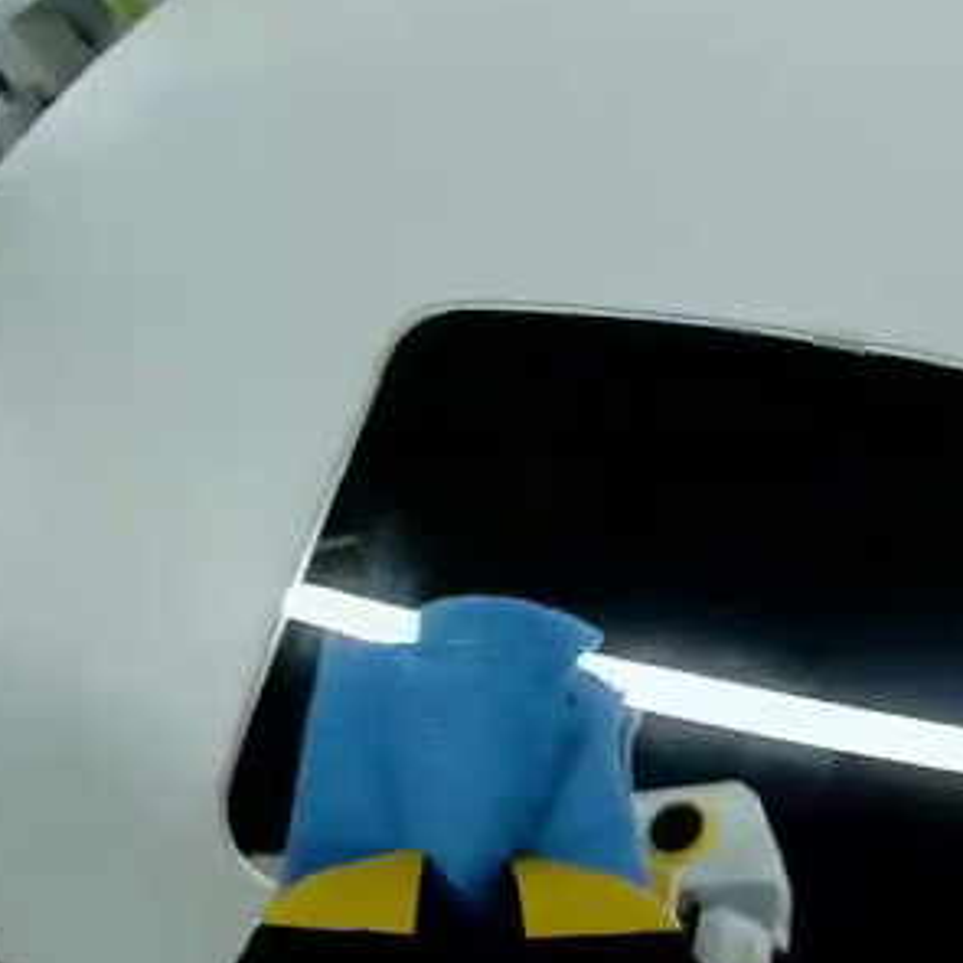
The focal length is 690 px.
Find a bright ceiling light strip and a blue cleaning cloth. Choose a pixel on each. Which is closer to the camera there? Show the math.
Bright ceiling light strip: pixel (661, 690), depth ≈ 13.4 cm
Blue cleaning cloth: pixel (465, 745), depth ≈ 10.7 cm
Compare the depths: 10.7 < 13.4
Answer: blue cleaning cloth
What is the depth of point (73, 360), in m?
0.266
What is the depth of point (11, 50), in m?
2.894
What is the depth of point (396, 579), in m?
0.164
